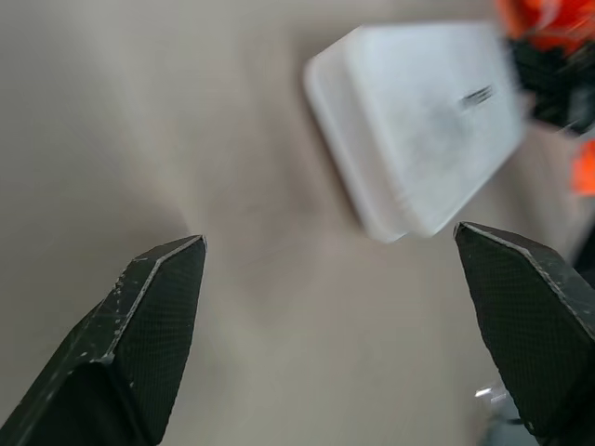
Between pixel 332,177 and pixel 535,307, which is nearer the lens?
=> pixel 535,307
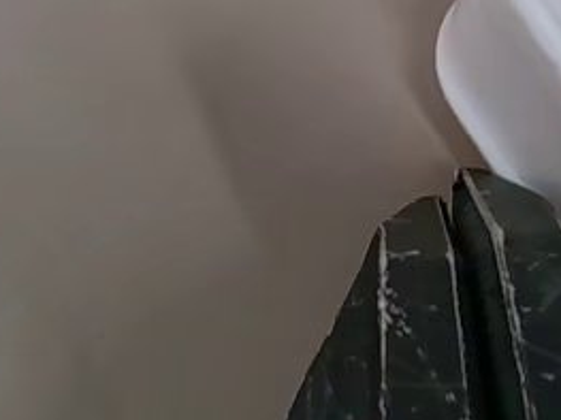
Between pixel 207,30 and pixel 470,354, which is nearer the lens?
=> pixel 470,354
